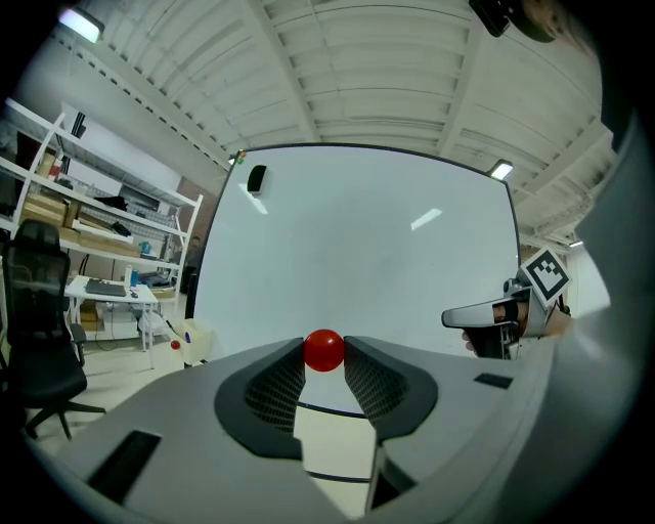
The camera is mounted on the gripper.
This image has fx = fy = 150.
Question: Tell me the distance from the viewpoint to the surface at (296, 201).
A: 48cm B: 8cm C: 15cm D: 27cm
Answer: A

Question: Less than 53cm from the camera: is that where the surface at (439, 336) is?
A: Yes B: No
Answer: A

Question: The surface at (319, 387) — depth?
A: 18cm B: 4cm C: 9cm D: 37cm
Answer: D

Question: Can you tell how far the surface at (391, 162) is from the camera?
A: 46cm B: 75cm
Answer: A

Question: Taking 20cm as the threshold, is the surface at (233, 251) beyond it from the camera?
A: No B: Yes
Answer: B

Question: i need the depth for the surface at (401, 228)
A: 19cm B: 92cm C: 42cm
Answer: C

